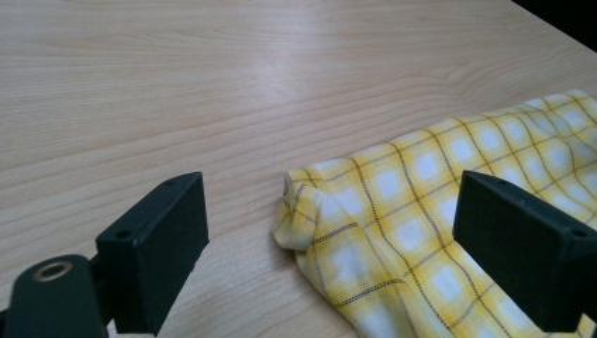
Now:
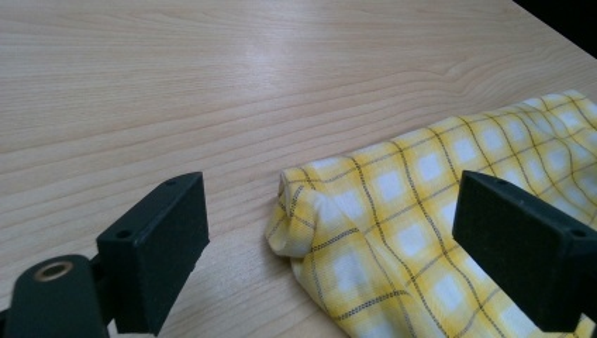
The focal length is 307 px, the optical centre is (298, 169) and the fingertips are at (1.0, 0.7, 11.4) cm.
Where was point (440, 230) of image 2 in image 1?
[437, 225]
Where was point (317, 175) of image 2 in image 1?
[319, 174]
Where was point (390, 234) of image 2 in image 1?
[389, 229]
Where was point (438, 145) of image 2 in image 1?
[435, 145]
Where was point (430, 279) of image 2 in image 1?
[428, 271]
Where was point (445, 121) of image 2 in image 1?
[442, 123]
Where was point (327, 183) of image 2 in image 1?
[328, 182]
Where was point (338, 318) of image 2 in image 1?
[339, 305]
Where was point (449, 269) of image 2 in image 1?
[448, 262]
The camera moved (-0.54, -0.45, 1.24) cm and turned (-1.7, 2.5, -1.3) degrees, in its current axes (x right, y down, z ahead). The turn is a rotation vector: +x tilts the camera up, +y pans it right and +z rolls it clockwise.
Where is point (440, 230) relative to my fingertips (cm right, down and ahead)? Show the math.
In image 1: (437, 225)
Lens distortion: small
Without the rotation = (437, 225) rotated by (1.7, -2.5, 1.3) degrees = (419, 218)
Shift in x = 419 - 440 = -21 px
Pixels from centre = 419 - 298 = 121 px
Depth = (focal length * move right - pixels from centre * move ahead) / shift = (307 * (-0.54) - 121 * 1.24) / (-21) = (-165.78 - 150.04) / (-21) = -315.82 / (-21) = 15.0 cm
Right of the camera = (x - centre x) * depth / focal length = (440 - 298) * 15.0 / 307 = 6.9 cm
Down from the camera = (y - centre y) * depth / focal length = (230 - 169) * 15.0 / 307 = 3.0 cm
From the fingertips = (right, down, depth) - fingertips = (6.9, 3.0, 15.0) - (1.0, 0.7, 11.4) = (5.9, 2.3, 3.6) cm
Between the fingers? no
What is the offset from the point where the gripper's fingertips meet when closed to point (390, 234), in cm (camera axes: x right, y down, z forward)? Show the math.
In image 1: (389, 229)
Lens distortion: small
Without the rotation = (389, 229) rotated by (1.7, -2.5, 1.3) degrees = (373, 221)
Shift in x = 373 - 390 = -17 px
Pixels from centre = 373 - 298 = 75 px
Depth = (focal length * move right - pixels from centre * move ahead) / shift = (307 * (-0.54) - 75 * 1.24) / (-17) = (-165.78 - 93) / (-17) = -258.78 / (-17) = 15.2 cm
Right of the camera = (x - centre x) * depth / focal length = (390 - 298) * 15.2 / 307 = 4.6 cm
Down from the camera = (y - centre y) * depth / focal length = (234 - 169) * 15.2 / 307 = 3.2 cm
From the fingertips = (right, down, depth) - fingertips = (4.6, 3.2, 15.2) - (1.0, 0.7, 11.4) = (3.6, 2.5, 3.8) cm
Between the fingers? no
